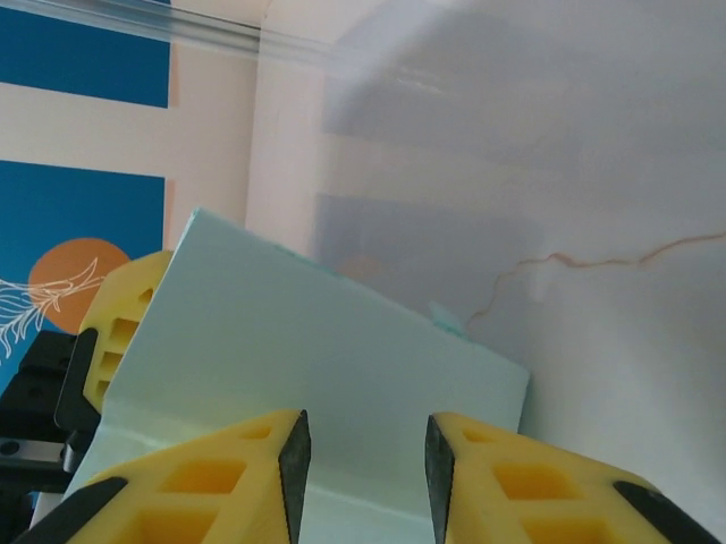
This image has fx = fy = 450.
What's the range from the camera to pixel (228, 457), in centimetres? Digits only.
7.1
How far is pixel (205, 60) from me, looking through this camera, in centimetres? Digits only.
71.1
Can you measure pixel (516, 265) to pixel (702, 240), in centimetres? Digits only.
5.3
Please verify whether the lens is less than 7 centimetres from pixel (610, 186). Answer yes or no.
No.
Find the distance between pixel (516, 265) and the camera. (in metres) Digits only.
0.136
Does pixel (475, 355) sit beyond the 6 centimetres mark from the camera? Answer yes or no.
Yes.
